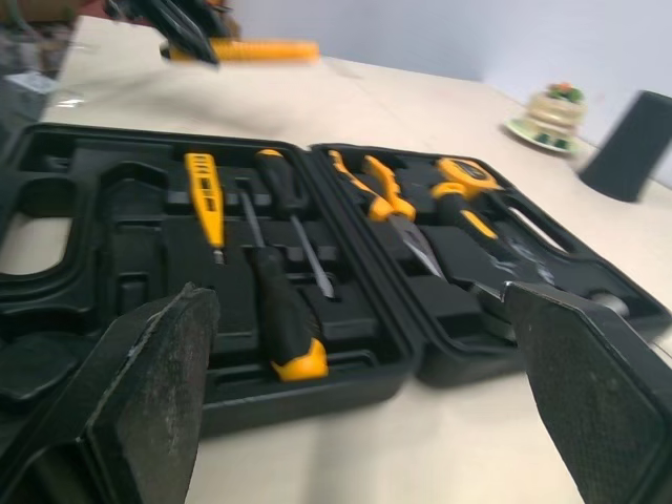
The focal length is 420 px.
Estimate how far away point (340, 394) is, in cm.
16.7
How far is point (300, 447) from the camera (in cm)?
16.7
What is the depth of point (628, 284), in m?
0.29
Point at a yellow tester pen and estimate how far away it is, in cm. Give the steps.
Pixel: (204, 181)
Opposite edges: (197, 210), (222, 204)
Span in pixels = √((222 − 197)² + (210 − 204)²) = 26 px
True span ≈ 1.6 cm
Distance = focal length × true span / span in pixels = 420 × 1.6 / 26 = 25.8 cm
